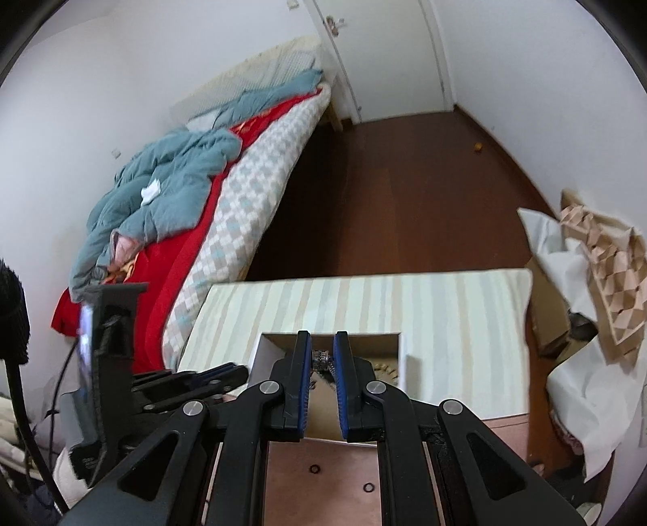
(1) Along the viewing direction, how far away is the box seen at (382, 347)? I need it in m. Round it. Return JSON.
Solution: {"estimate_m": 0.29}
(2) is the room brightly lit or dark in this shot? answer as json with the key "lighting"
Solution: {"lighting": "brightly lit"}
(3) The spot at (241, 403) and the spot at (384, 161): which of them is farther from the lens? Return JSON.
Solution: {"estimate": "spot at (384, 161)"}
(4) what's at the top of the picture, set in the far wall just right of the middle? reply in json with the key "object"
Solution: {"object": "white door"}
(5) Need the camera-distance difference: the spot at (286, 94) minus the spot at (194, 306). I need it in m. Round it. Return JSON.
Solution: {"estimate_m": 0.89}
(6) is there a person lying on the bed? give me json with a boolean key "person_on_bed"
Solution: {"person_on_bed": false}
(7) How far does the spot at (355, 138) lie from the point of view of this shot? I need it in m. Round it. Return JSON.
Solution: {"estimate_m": 1.76}
